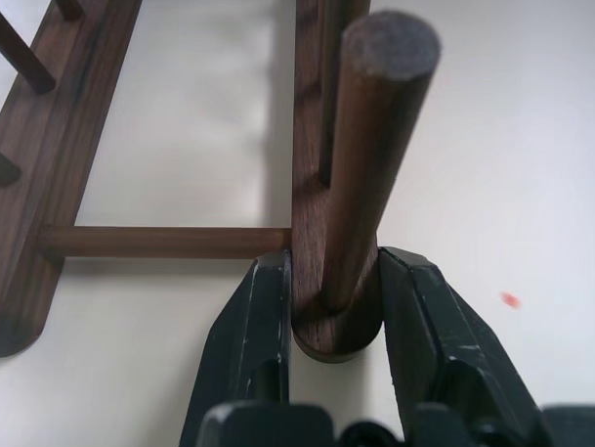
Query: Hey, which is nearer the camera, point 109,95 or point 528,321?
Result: point 528,321
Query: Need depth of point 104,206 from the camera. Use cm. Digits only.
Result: 14.4
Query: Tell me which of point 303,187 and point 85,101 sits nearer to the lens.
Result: point 303,187
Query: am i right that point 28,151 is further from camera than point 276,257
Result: Yes.
